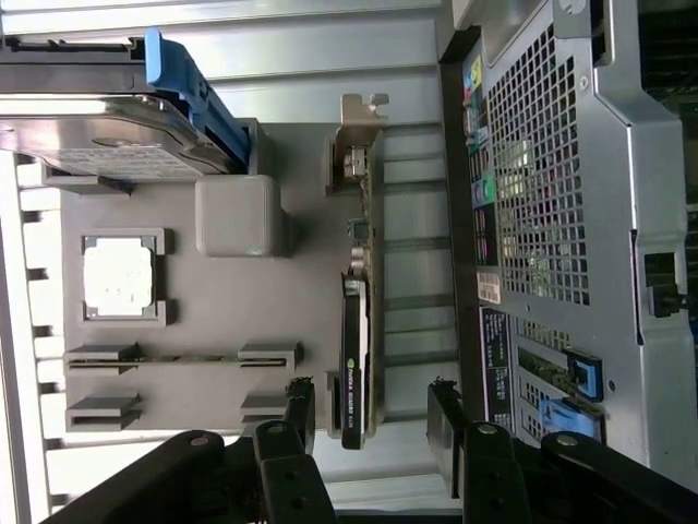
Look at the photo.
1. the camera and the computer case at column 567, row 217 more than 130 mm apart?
Yes
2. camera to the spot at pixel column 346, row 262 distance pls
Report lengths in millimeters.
About 293 mm.
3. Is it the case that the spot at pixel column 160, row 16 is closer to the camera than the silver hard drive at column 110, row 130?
No
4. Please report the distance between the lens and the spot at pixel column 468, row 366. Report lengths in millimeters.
285 mm or so.
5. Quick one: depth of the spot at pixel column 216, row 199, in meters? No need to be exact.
The camera is 0.15 m from the spot at pixel column 216, row 199.
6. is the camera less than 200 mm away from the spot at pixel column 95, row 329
No
